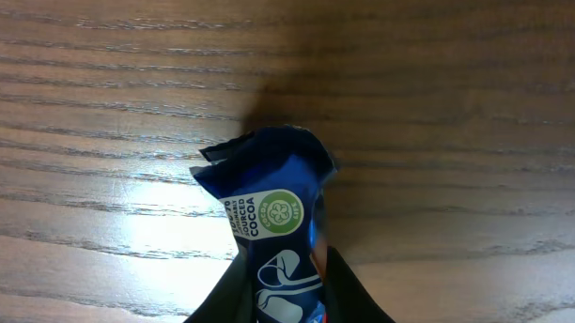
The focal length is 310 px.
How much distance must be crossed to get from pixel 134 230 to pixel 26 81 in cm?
5.3

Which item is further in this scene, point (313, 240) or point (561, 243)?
point (561, 243)

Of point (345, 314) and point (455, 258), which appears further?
point (455, 258)

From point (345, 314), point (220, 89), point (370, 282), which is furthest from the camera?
point (370, 282)

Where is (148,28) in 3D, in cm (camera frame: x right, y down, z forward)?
(-3.7, -3.5, 7.9)

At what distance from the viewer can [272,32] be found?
8.0cm

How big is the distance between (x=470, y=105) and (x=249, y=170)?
6.5 cm

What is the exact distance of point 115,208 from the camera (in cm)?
9.7

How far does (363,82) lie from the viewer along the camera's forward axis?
84 mm

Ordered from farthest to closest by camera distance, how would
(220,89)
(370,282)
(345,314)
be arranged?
(370,282) → (220,89) → (345,314)

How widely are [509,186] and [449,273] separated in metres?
0.04

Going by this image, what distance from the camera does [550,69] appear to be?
83 mm

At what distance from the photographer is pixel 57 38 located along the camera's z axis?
8.0 cm

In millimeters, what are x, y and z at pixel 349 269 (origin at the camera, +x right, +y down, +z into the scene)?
(16, 28, 79)

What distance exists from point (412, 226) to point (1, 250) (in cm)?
13.9

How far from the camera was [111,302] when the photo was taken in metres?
0.11

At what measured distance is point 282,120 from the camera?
0.09m

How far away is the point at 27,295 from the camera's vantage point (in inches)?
4.29

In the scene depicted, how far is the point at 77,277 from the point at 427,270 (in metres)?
0.12

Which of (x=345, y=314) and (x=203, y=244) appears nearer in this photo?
(x=345, y=314)

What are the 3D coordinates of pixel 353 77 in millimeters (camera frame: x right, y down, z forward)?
(18, -23, 84)

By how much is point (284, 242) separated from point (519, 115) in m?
0.08

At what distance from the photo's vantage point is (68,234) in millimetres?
100
